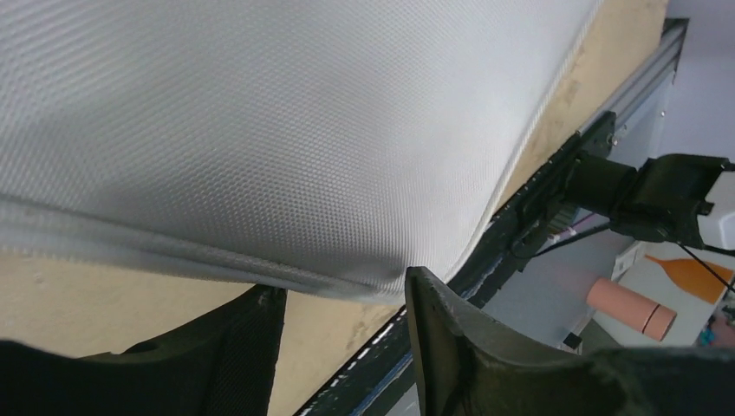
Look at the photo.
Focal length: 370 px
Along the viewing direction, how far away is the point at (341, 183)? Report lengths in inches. 4.9
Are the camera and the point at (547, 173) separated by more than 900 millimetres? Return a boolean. false
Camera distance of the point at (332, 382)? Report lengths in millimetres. 330
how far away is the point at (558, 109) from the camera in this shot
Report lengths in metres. 0.395
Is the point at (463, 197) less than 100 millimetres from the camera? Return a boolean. false
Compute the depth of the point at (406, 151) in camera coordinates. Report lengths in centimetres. 14.0
